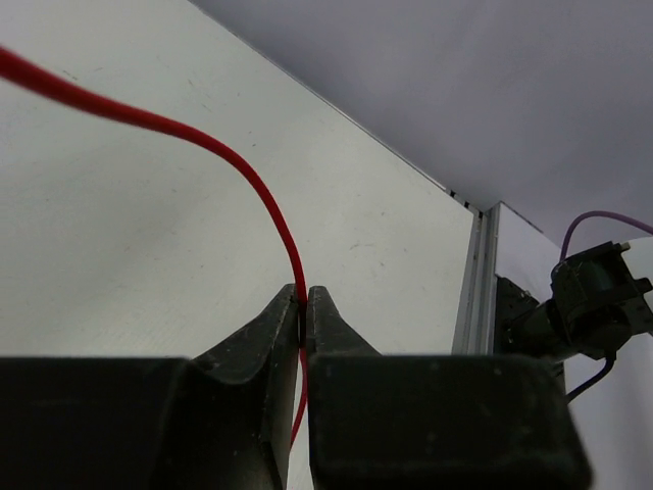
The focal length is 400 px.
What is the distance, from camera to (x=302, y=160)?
1.584ft

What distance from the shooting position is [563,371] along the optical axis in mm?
492

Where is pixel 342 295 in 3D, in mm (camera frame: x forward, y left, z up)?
(386, -23, -45)

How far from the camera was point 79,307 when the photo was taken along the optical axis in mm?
265

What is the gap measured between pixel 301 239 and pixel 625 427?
1.513 ft

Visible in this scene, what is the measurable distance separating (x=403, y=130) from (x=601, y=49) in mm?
273

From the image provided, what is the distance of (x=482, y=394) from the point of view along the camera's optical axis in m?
0.033

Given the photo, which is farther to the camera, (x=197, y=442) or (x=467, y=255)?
(x=467, y=255)

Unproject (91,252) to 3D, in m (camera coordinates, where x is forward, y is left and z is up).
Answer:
(0.291, 0.167, -0.003)

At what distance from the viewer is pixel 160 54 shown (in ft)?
1.550

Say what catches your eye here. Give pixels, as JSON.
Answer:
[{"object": "thin red cable", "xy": [245, 173]}]

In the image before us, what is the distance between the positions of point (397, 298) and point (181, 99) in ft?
1.055

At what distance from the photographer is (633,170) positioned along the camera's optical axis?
22.63 inches

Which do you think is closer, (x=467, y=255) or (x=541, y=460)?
(x=541, y=460)

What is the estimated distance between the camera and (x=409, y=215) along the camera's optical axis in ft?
1.726

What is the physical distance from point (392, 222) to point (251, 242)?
0.660ft

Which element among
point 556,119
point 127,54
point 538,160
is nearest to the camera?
point 127,54

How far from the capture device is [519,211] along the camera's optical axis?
67.7cm
